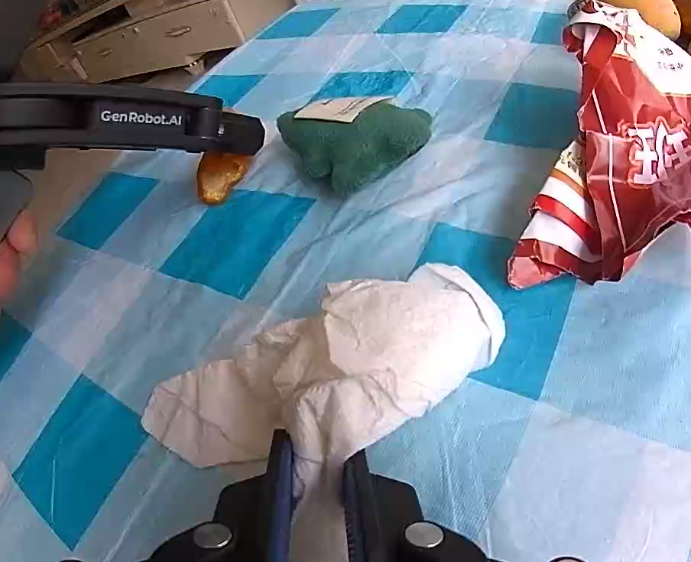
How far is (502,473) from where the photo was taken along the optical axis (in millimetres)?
110

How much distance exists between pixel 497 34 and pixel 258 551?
0.304m

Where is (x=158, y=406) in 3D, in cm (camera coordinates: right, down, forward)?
(-6.4, 4.2, 14.7)

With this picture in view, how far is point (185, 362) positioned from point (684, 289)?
176mm

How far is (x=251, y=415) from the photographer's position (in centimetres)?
13.3

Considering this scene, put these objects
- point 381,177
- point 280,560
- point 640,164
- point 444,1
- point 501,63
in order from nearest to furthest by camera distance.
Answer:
point 280,560, point 640,164, point 381,177, point 501,63, point 444,1

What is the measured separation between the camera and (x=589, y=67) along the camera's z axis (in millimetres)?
141

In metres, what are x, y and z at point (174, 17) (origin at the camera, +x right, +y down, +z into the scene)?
(-0.570, -0.934, 1.372)

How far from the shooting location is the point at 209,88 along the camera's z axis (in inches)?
12.44

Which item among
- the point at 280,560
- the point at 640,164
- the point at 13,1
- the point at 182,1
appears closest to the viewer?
the point at 280,560

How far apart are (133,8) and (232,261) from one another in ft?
6.133

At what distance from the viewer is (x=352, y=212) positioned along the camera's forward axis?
18.8cm

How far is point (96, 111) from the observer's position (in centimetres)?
12.1

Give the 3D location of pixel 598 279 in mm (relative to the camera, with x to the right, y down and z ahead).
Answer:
(82, -2, 137)

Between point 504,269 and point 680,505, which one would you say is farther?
point 504,269

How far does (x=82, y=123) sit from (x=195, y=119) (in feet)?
0.126

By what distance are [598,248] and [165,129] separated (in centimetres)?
14.6

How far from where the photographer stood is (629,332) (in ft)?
0.405

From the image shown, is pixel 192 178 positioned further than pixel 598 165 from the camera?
Yes

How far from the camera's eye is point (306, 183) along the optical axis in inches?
8.23

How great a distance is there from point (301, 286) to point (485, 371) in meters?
0.073

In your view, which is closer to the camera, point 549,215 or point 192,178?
point 549,215

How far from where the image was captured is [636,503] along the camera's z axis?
0.303ft
